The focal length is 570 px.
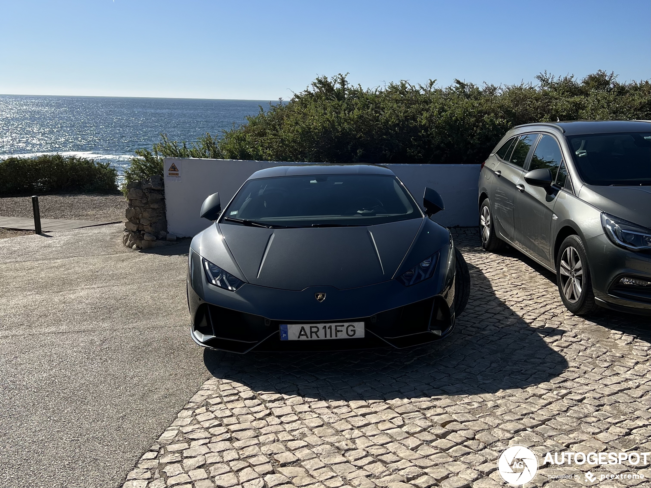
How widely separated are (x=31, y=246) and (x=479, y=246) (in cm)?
802

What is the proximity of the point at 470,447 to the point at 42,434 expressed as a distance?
8.22ft

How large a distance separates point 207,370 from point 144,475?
4.66ft

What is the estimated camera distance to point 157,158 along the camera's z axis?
14445 millimetres

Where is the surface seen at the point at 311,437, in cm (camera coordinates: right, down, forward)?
(-8, 111, 331)

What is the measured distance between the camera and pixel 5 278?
26.5ft

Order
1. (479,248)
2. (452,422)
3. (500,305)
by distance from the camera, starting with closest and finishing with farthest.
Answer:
(452,422), (500,305), (479,248)

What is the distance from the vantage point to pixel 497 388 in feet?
12.6

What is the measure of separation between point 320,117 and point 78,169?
13.4m

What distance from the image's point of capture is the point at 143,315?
19.4 feet

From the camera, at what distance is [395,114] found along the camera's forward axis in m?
11.4

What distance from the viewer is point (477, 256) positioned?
7809 millimetres

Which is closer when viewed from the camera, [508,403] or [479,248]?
[508,403]

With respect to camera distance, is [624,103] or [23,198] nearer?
[624,103]

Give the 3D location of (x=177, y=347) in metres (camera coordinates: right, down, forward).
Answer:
(-1.26, 0.89, 4.90)

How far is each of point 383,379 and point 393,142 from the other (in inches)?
307

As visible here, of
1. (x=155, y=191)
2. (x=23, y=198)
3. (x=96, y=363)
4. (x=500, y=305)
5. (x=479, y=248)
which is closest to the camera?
(x=96, y=363)

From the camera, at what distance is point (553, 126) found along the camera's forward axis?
643 cm

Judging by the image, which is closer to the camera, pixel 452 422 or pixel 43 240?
pixel 452 422

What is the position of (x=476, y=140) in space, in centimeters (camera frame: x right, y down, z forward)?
(281, -193, 1066)

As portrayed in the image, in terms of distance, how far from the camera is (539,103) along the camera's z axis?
478 inches

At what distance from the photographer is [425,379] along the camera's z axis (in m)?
4.02

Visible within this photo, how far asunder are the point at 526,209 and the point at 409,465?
4072 millimetres
